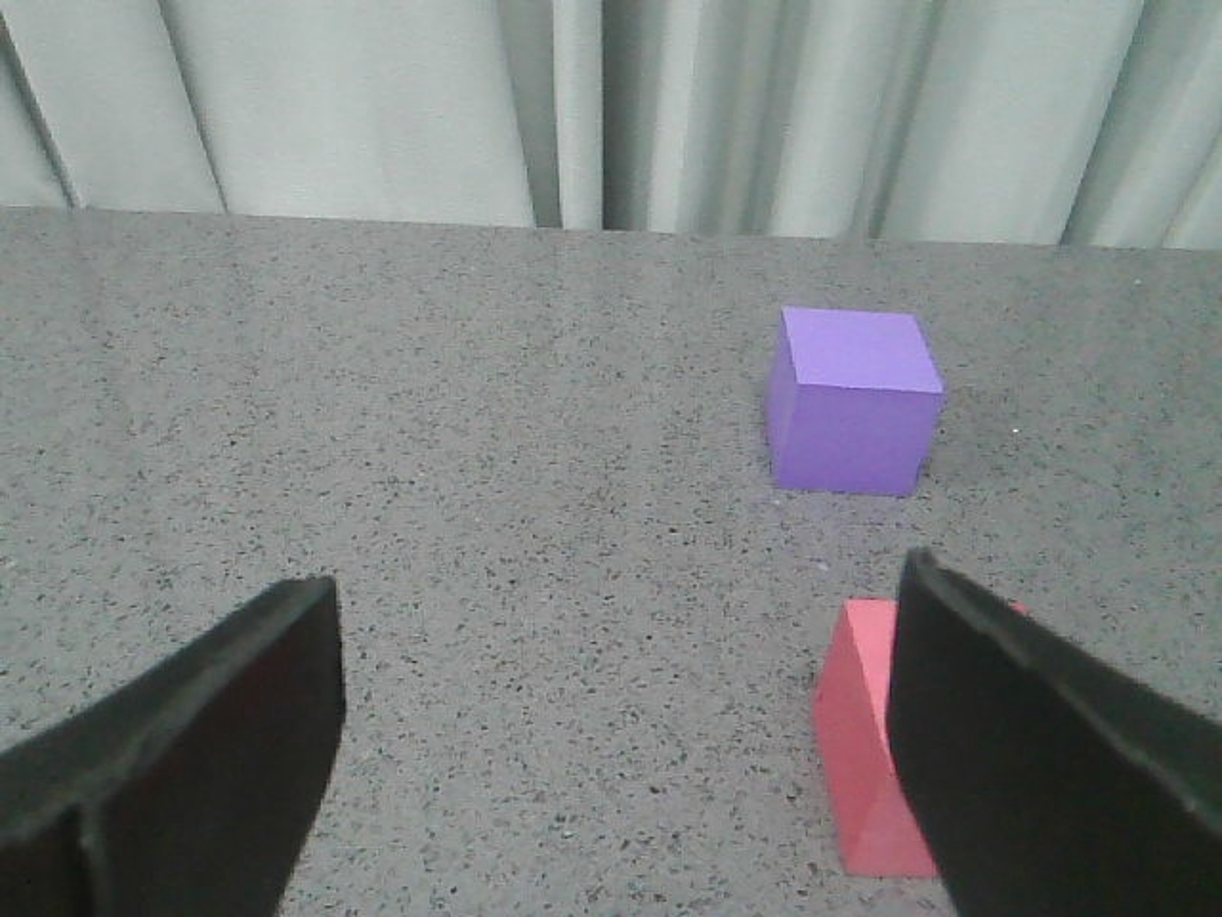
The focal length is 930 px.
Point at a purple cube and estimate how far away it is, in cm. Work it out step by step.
Location: (854, 400)
Edges: (849, 491), (861, 312)
Span in the image = √((861 − 849)² + (491 − 312)²) = 179 px
Real span ≈ 8.2 cm
Depth = focal length × real span / span in the image = 930 × 8.2 / 179 = 42.6 cm
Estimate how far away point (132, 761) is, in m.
0.068
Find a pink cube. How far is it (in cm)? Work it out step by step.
Location: (863, 734)
Edges: (844, 602), (886, 876)
Span in the image = √((886 − 844)² + (876 − 602)²) = 277 px
Real span ≈ 8.2 cm
Depth = focal length × real span / span in the image = 930 × 8.2 / 277 = 27.5 cm
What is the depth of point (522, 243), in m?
0.591
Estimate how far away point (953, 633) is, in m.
0.095
